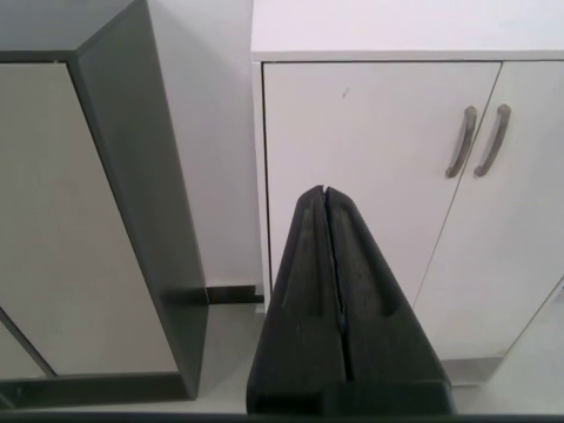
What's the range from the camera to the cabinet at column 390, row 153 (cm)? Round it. 45cm.
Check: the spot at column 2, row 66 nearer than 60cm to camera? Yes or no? Yes.
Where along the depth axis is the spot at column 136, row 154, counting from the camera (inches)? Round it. 21in.
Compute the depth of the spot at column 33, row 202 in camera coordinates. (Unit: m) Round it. 0.47m.
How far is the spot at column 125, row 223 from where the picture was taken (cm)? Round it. 50cm.
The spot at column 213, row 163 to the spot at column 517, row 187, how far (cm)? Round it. 54cm.
